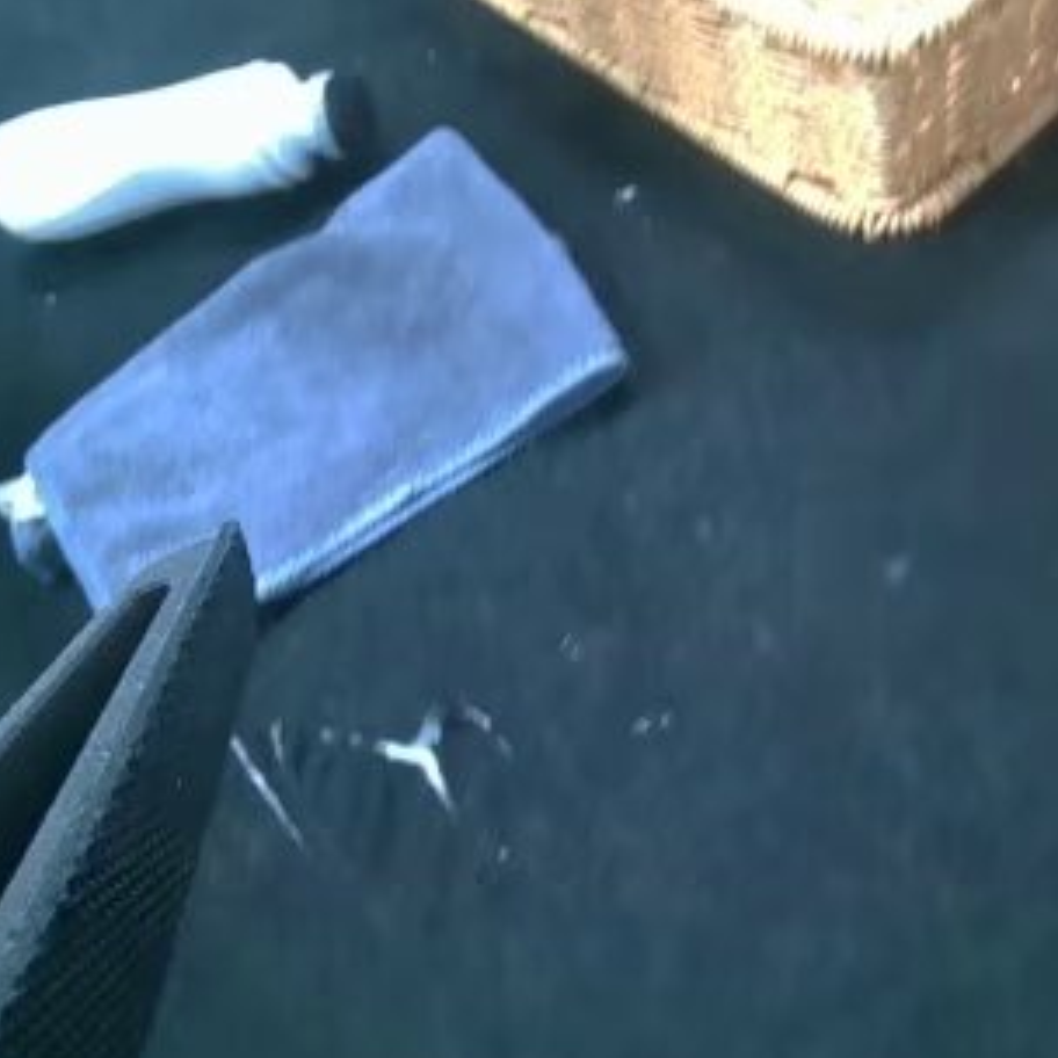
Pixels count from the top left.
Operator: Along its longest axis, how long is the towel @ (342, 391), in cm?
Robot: Around 17.1 cm, longest side.
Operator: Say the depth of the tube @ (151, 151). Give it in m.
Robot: 0.394 m from the camera.
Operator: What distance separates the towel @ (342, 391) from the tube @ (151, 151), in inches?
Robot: The distance is about 5.5 in.
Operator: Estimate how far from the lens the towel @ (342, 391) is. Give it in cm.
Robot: The depth is 33.4 cm.
